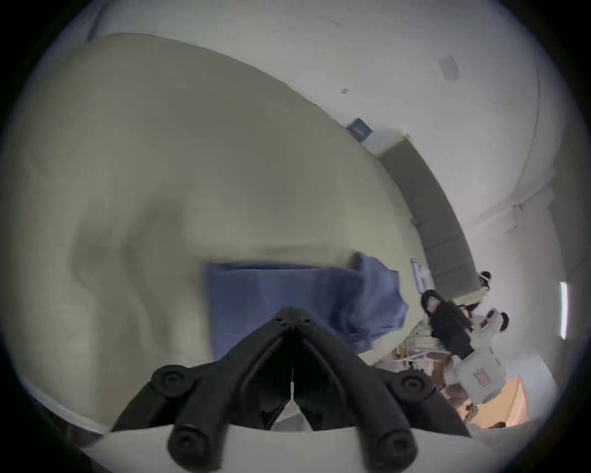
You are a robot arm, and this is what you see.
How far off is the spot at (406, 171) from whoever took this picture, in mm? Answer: 986 millimetres
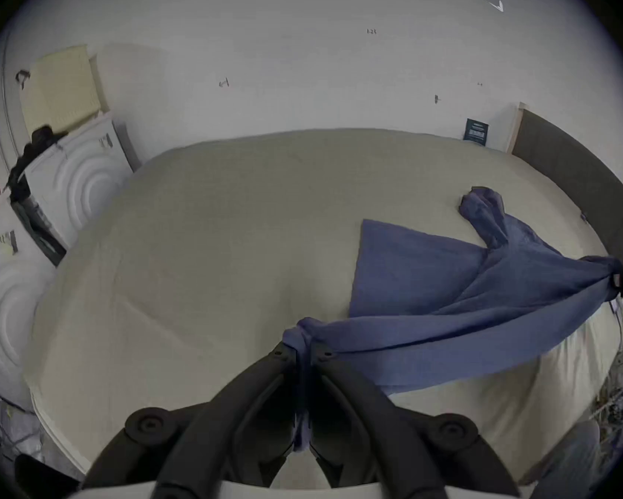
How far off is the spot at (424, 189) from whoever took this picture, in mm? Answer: 430 millimetres
